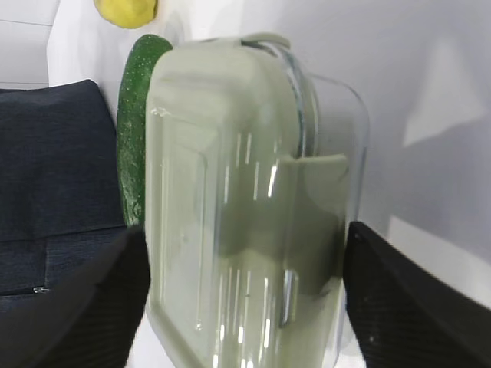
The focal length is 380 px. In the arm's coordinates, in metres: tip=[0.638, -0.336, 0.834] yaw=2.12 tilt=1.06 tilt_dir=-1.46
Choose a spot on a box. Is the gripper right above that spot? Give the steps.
Box: at (229, 153)
Where the gripper would land: (243, 249)
Gap right in the picture ≈ 0.009 m (as if seen from straight overhead; perspective puts the point's pixel left of the landing spot)
Gap up in the picture ≈ 0.031 m
Picture right, in the arm's axes = (cos(yaw), sin(yaw)) = (cos(2.12), sin(2.12)) = (-0.522, 0.853)
Picture up, in the arm's axes = (-sin(yaw), cos(yaw)) = (-0.853, -0.522)
Move = gap right × picture right + gap up × picture up = 0.009 × (-0.522, 0.853) + 0.031 × (-0.853, -0.522) = (-0.031, -0.009) m
Target = tip + move = (0.638, -0.336) + (-0.031, -0.009) = (0.607, -0.345) m
Length of the move = √((-0.031)² + (-0.009)²) = 0.032 m
Lined up (within 0.02 m)? 0.032 ≥ 0.02, so no
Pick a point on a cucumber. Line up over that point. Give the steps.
Cucumber: at (136, 115)
Where the gripper would land: (243, 249)
Gap right in the picture ≈ -0.174 m
Gap up in the picture ≈ 0.059 m
Picture right, in the arm's axes = (cos(yaw), sin(yaw)) = (cos(2.12), sin(2.12)) = (-0.522, 0.853)
Picture up, in the arm's axes = (-sin(yaw), cos(yaw)) = (-0.853, -0.522)
Move = gap right × picture right + gap up × picture up = -0.174 × (-0.522, 0.853) + 0.059 × (-0.853, -0.522) = (0.041, -0.179) m
Target = tip + move = (0.638, -0.336) + (0.041, -0.179) = (0.679, -0.515) m
Length of the move = √(0.041² + (-0.179)²) = 0.184 m
Lined up before moving (within 0.02 m)? 0.184 ≥ 0.02, so no
